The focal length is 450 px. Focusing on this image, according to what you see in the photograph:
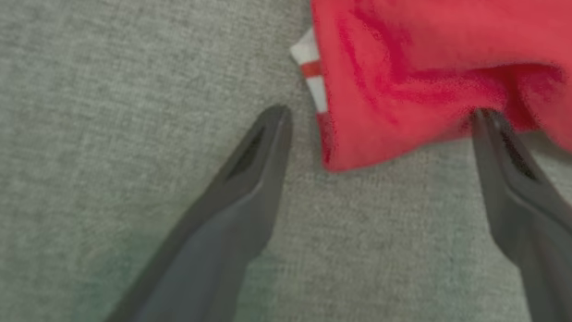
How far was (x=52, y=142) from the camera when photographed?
0.309 feet

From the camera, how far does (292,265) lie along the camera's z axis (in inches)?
4.00

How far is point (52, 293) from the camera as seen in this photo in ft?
0.309

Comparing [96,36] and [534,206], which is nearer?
[534,206]

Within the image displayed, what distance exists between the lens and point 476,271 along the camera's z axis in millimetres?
109

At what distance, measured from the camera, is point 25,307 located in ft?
0.307

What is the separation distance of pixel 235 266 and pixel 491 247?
0.067m

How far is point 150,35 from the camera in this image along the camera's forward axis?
98 millimetres

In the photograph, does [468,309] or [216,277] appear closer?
[216,277]

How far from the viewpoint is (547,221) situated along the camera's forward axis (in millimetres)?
71

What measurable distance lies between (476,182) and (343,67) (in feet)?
0.151

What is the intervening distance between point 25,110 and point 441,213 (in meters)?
0.091

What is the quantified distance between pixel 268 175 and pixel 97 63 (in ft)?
0.138

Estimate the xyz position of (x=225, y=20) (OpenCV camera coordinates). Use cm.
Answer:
(-1.3, -3.1, 10.1)

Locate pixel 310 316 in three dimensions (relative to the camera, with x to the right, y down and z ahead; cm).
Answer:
(0.6, 3.3, 10.2)

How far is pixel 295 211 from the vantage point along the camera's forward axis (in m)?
0.102

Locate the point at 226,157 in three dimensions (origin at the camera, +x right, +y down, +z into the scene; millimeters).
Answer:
(-12, -1, 100)

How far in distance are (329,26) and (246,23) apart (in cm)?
1.9

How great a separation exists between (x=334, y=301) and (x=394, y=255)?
1.7cm

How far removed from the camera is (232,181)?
0.085 meters

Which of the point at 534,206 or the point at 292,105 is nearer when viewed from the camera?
the point at 534,206
